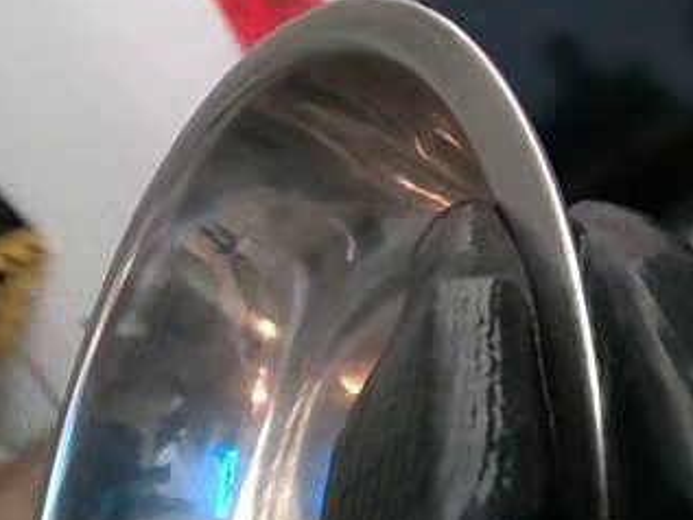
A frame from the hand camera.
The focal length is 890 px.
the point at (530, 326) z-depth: 7.1 cm
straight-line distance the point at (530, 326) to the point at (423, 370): 1.0 cm
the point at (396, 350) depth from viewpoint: 7.2 cm
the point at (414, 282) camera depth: 7.9 cm
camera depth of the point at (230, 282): 20.0 cm
